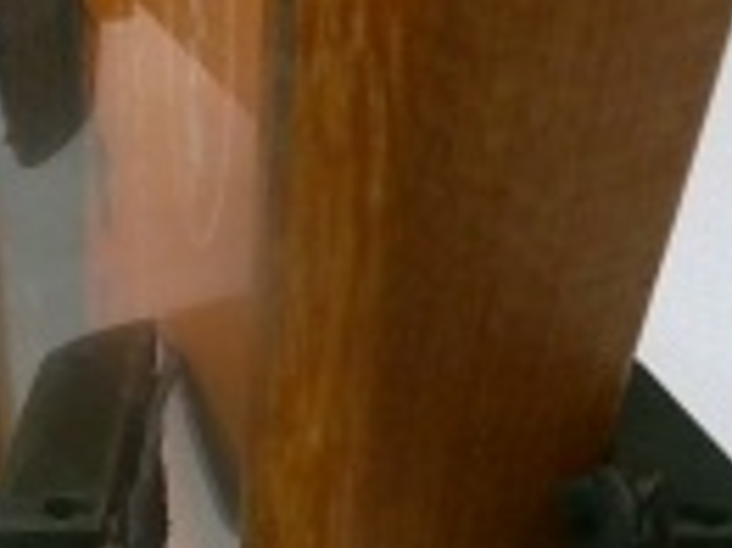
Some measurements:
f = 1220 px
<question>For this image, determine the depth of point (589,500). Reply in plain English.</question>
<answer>Close to 81 mm.</answer>
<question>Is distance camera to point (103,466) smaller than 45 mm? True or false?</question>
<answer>false</answer>
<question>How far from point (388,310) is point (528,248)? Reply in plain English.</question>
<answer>I get 9 mm.</answer>
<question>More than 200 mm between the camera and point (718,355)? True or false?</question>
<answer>true</answer>
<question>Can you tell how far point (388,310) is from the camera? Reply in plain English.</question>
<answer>It's 65 mm away.</answer>
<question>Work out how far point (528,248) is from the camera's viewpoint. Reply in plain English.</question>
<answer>I'd say 68 mm.</answer>
